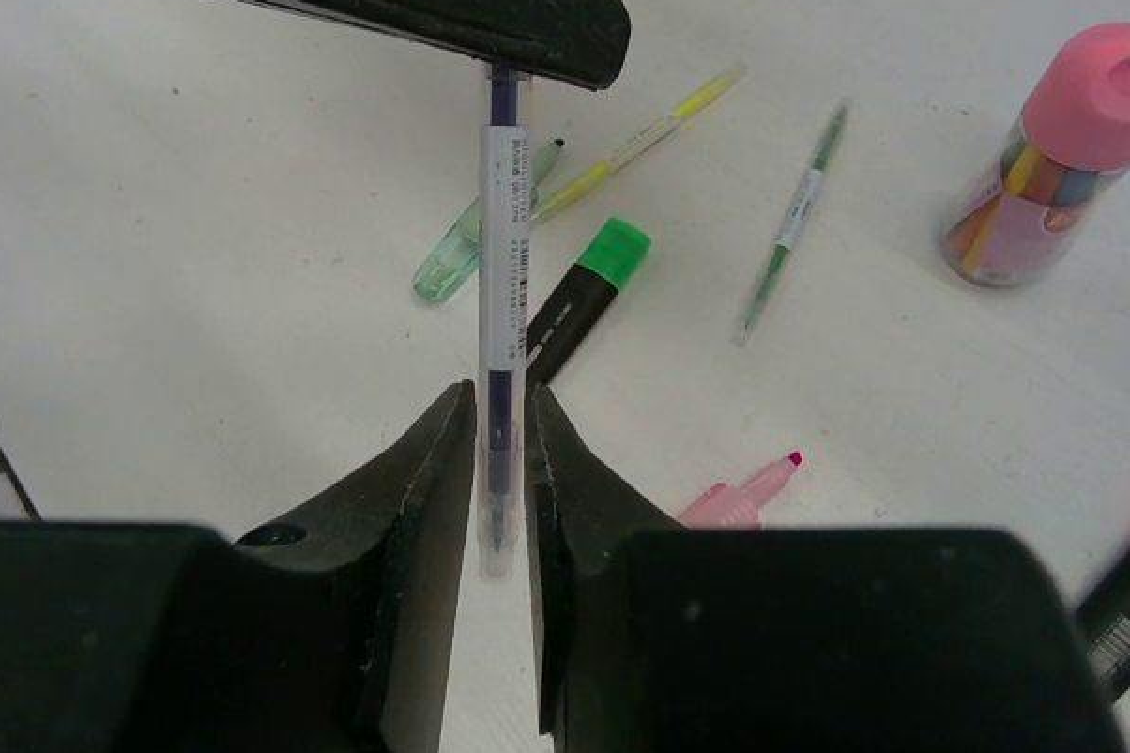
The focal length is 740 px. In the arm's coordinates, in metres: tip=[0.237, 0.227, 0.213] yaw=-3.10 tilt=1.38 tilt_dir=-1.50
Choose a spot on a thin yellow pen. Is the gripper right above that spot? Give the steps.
Thin yellow pen: pixel (642, 141)
Where the gripper would land: (498, 403)
Error right in the image ≈ 0.035 m
Error up in the image ≈ 0.221 m
Image right, in the arm's axes = (cos(yaw), sin(yaw)) = (cos(-3.10), sin(-3.10)) = (-0.999, -0.042)
Image up, in the arm's axes = (-sin(yaw), cos(yaw)) = (0.042, -0.999)
Move = error right * image right + error up * image up = 0.035 * (-0.999, -0.042) + 0.221 * (0.042, -0.999) = (-0.026, -0.222) m
New position = tip + move = (0.237, 0.227) + (-0.026, -0.222) = (0.211, 0.005) m
Length of the move = sqrt((-0.026)^2 + (-0.222)^2) = 0.224 m
Lined up (within 0.02 m)? 0.224 >= 0.02, so no
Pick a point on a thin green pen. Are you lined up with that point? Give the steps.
Thin green pen: pixel (793, 216)
Where the gripper would land: (498, 403)
Error right in the image ≈ 0.106 m
Error up in the image ≈ 0.163 m
Image right, in the arm's axes = (cos(yaw), sin(yaw)) = (cos(-3.10), sin(-3.10)) = (-0.999, -0.042)
Image up, in the arm's axes = (-sin(yaw), cos(yaw)) = (0.042, -0.999)
Move = error right * image right + error up * image up = 0.106 * (-0.999, -0.042) + 0.163 * (0.042, -0.999) = (-0.099, -0.167) m
New position = tip + move = (0.237, 0.227) + (-0.099, -0.167) = (0.138, 0.060) m
Length of the move = sqrt((-0.099)^2 + (-0.167)^2) = 0.194 m
Lined up (within 0.02 m)? 0.194 >= 0.02, so no
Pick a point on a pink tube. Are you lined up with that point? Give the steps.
Pink tube: pixel (1037, 160)
Where the gripper would land: (498, 403)
Error right in the image ≈ 0.178 m
Error up in the image ≈ 0.125 m
Image right, in the arm's axes = (cos(yaw), sin(yaw)) = (cos(-3.10), sin(-3.10)) = (-0.999, -0.042)
Image up, in the arm's axes = (-sin(yaw), cos(yaw)) = (0.042, -0.999)
Move = error right * image right + error up * image up = 0.178 * (-0.999, -0.042) + 0.125 * (0.042, -0.999) = (-0.173, -0.132) m
New position = tip + move = (0.237, 0.227) + (-0.173, -0.132) = (0.064, 0.095) m
Length of the move = sqrt((-0.173)^2 + (-0.132)^2) = 0.218 m
Lined up (within 0.02 m)? 0.218 >= 0.02, so no
